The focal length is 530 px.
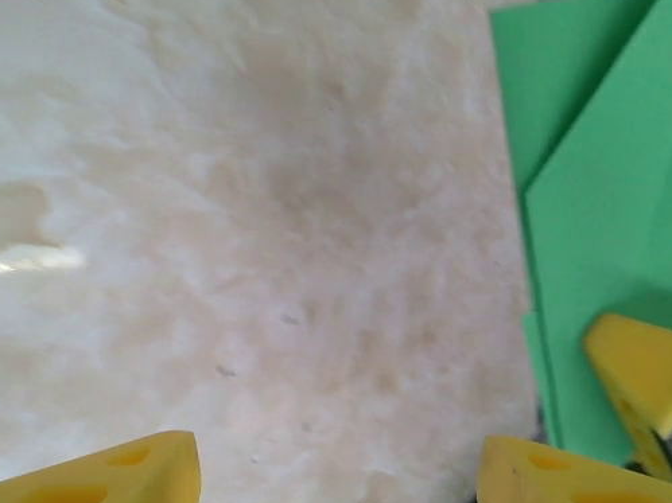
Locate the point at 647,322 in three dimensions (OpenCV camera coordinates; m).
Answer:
(0.105, 0.024, 0.177)

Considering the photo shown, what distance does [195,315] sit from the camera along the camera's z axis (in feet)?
0.86

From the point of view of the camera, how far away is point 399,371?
40.7 cm

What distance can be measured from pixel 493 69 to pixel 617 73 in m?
0.41

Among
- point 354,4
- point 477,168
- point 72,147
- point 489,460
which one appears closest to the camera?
point 489,460

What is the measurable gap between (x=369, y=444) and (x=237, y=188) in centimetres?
21.2

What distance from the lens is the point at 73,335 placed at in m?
0.21

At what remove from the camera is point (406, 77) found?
410mm

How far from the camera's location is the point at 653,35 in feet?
0.51

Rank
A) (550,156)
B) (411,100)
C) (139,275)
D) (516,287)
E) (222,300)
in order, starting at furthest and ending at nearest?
(516,287)
(411,100)
(222,300)
(139,275)
(550,156)

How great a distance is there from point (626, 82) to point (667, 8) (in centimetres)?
2.3

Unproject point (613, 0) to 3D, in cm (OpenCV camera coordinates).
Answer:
(8.0, -7.3, 15.4)

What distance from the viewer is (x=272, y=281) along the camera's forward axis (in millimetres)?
303

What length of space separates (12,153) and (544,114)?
187mm

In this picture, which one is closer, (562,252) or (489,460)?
(489,460)

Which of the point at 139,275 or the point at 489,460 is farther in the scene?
the point at 139,275

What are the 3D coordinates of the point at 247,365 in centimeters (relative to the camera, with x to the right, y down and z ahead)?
(-4.9, 6.2, 28.8)

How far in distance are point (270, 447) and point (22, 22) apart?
238mm

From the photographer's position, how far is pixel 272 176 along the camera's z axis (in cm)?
30.2

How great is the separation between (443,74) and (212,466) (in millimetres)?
358

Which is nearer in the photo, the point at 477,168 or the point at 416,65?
the point at 416,65

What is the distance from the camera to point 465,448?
50.1cm

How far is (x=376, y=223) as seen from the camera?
0.38m
